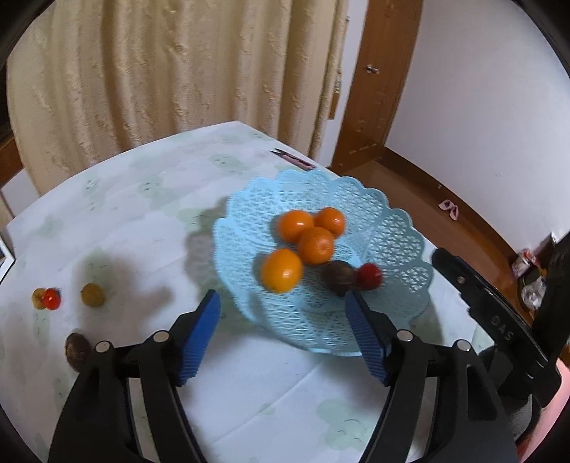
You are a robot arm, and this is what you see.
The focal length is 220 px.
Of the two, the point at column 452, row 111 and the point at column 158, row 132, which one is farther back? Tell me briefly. Looks like the point at column 452, row 111.
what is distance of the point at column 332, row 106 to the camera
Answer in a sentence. That's 1088 millimeters.
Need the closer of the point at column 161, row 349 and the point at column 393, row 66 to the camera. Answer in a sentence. The point at column 161, row 349 is nearer the lens.
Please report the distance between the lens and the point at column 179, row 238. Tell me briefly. About 241 millimeters.
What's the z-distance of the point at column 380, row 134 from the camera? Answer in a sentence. It's roughly 1875 millimeters from the lens.
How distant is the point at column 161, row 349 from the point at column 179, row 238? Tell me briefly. approx 197 millimeters
